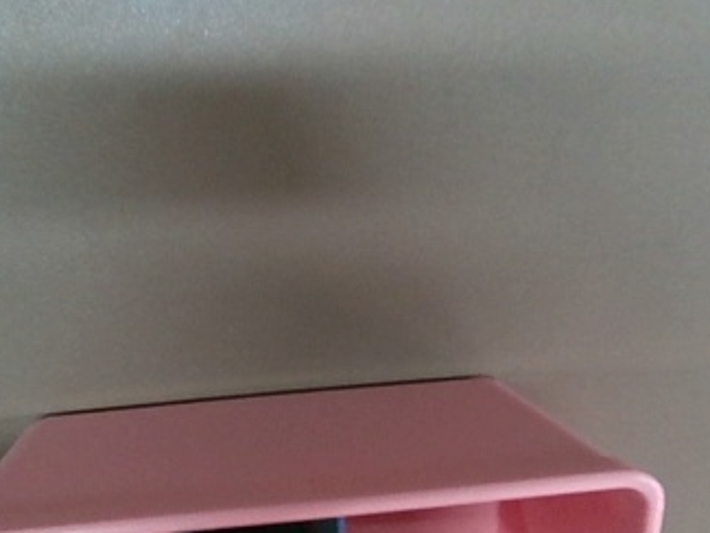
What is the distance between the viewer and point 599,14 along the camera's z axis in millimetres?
213

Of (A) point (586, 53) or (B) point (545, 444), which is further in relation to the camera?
(A) point (586, 53)

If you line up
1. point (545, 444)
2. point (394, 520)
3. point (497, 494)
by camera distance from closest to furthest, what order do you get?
point (497, 494)
point (545, 444)
point (394, 520)

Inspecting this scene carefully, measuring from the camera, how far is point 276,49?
200 mm

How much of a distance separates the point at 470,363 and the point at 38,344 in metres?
0.113

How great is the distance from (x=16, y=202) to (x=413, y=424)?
10.7cm

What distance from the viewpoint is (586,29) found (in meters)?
0.213

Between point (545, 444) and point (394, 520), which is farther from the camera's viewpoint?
point (394, 520)

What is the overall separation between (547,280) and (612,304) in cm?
2.1

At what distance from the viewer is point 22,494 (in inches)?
6.39

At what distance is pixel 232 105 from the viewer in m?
0.201

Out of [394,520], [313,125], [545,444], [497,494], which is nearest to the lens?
[497,494]

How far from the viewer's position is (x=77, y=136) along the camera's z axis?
19.6 cm

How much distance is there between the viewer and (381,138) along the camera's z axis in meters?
0.210

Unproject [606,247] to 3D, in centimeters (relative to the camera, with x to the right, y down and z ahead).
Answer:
(6.5, -0.4, 22.8)

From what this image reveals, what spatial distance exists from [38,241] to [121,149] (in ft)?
0.098

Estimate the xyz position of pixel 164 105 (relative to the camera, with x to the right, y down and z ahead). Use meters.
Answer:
(-0.044, -0.037, 0.199)

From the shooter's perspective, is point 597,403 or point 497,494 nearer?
point 497,494

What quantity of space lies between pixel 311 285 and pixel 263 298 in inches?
0.50

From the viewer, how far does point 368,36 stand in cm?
20.4

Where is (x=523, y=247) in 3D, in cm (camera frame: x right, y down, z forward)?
(4.3, -0.4, 22.3)

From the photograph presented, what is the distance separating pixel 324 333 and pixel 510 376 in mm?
53

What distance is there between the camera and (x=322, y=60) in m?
0.203
